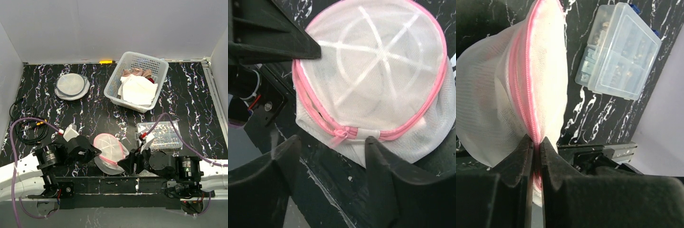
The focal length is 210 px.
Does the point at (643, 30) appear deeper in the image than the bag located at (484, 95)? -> yep
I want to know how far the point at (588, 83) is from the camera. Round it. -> approximately 13 inches
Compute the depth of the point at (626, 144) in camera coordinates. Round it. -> approximately 28 inches
